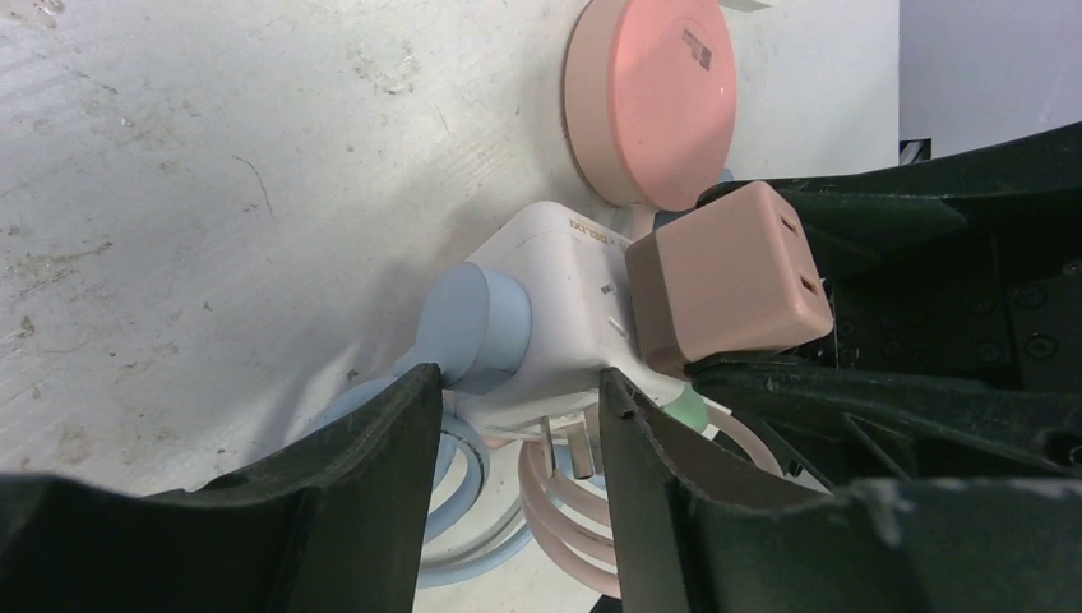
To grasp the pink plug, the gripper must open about 4.8 centimetres.
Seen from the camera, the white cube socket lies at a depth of 14.5 centimetres.
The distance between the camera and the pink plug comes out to 13.8 centimetres.
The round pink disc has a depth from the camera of 23.0 centimetres.
